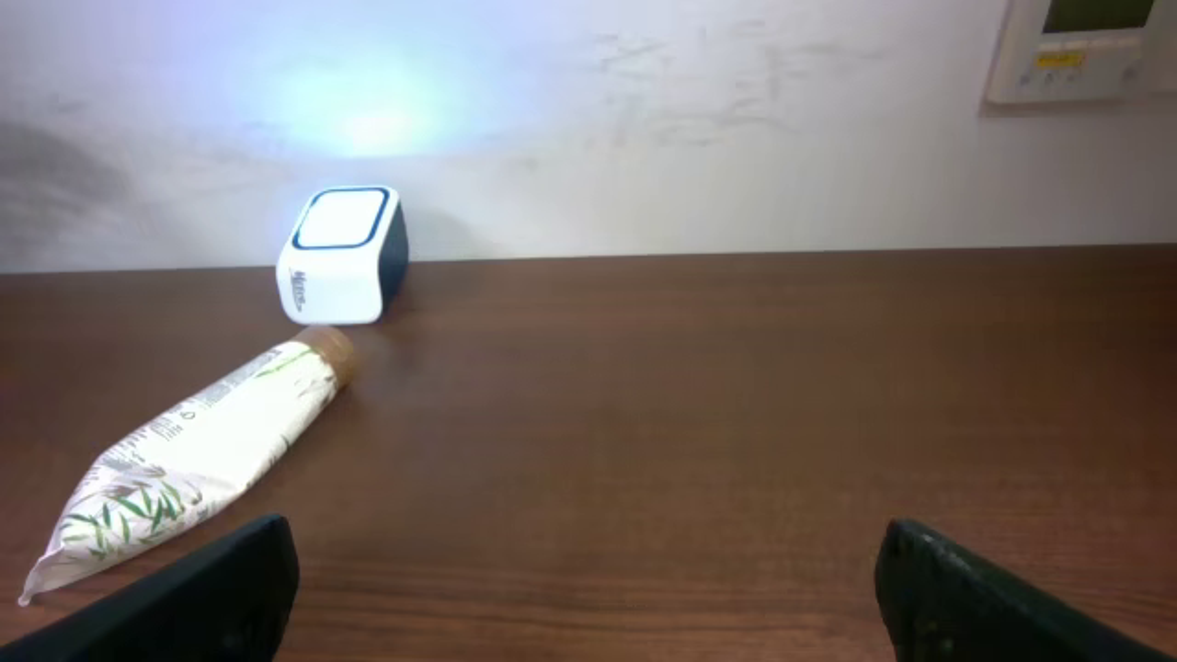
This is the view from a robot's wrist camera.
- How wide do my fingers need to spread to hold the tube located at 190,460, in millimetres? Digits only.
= 64
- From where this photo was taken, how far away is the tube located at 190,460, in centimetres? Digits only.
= 32.4
